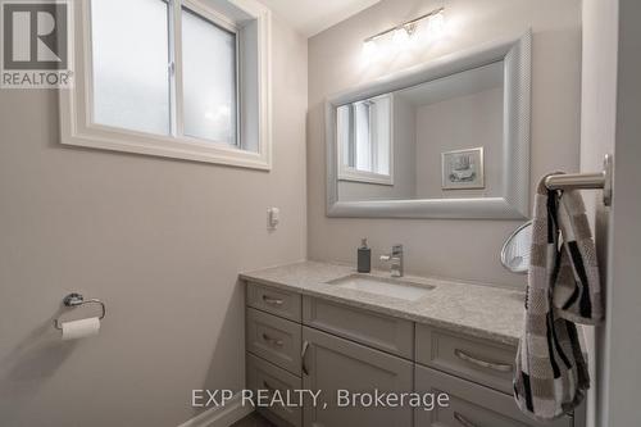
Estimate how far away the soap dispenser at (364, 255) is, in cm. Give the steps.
Edge pixels: (364, 237), (363, 273)
Actual size ≈ 20.8 cm
Apparent size = √((364 - 363)² + (273 - 237)²) = 36 px
Focal length ≈ 290 px
Depth = focal length · actual size / apparent size = 290 · 20.8 / 36 = 167.6 cm
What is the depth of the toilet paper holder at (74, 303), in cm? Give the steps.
Edge pixels: (53, 321), (106, 309)
Actual size ≈ 20.6 cm
Apparent size = √((106 - 53)² + (321 - 309)²) = 54 px
Depth = focal length · actual size / apparent size = 290 · 20.6 / 54 = 110.6 cm
